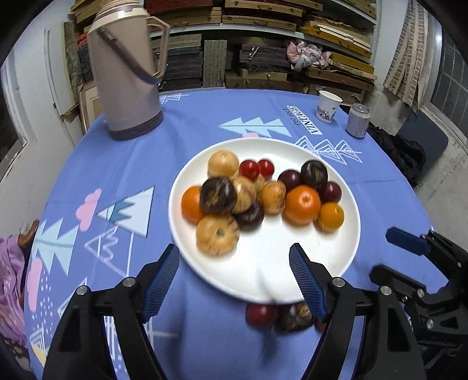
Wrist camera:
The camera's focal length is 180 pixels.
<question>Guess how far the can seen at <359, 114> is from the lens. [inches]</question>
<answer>About 14.1 inches</answer>
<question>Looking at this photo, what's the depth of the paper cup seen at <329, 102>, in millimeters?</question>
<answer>About 397 millimeters</answer>
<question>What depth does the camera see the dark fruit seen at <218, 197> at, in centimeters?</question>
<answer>About 17.2 centimeters</answer>
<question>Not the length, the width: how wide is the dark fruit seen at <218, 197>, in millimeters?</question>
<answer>About 37 millimeters</answer>
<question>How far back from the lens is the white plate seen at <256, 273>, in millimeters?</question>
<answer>About 187 millimeters</answer>
